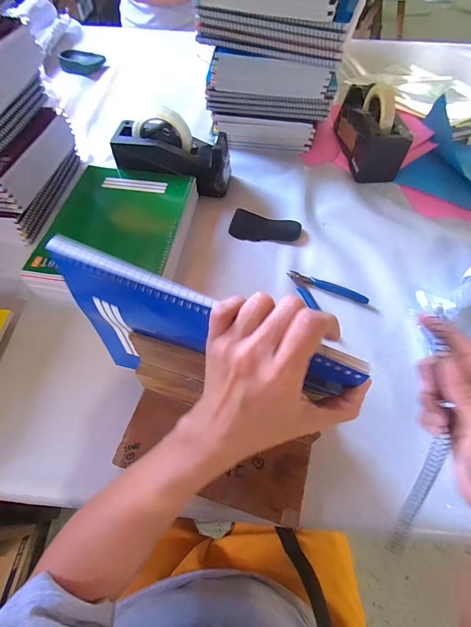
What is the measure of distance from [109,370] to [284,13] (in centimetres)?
57.5

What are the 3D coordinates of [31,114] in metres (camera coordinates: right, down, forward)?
(-0.335, -0.327, 0.518)

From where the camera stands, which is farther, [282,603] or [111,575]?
[282,603]

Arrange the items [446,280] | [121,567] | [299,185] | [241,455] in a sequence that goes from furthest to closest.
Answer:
[299,185] > [446,280] > [121,567] > [241,455]

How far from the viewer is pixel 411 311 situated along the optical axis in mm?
448

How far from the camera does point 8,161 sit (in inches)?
18.29

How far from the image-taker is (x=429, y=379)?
0.241 metres

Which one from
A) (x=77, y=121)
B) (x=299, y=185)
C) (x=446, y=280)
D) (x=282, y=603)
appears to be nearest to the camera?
(x=282, y=603)

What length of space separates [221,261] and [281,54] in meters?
0.365

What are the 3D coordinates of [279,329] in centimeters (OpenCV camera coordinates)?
(2.7, 1.0, 19.1)

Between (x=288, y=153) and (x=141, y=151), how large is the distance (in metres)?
0.309

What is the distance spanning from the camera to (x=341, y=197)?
0.596 m

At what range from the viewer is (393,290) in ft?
1.595

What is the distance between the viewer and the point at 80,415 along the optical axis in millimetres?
393

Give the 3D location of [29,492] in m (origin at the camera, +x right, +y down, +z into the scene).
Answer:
(-0.226, 0.197, 0.345)

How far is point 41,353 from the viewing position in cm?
44.2

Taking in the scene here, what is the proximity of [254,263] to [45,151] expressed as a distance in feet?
1.274

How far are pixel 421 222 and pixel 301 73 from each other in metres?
0.333

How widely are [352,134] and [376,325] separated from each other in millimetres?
405

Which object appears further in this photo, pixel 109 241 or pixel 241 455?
pixel 109 241

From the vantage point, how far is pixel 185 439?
22.5 cm

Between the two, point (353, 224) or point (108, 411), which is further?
point (353, 224)

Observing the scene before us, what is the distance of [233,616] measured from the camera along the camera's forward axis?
336mm
